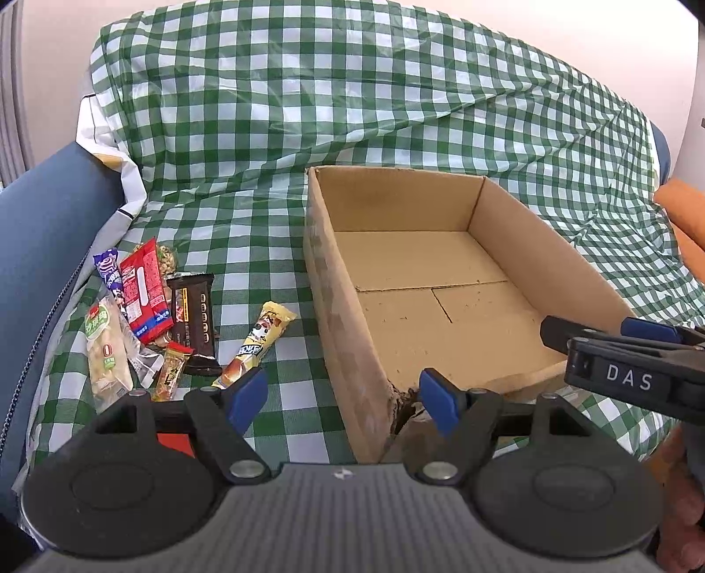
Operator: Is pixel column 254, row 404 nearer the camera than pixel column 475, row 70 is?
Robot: yep
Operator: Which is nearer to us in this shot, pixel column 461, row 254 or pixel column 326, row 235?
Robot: When pixel column 461, row 254 and pixel column 326, row 235 are compared by distance to the camera, the closer is pixel column 326, row 235.
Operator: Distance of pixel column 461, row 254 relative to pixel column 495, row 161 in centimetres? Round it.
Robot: The distance separating pixel column 495, row 161 and pixel column 461, row 254 is roughly 36 centimeters.
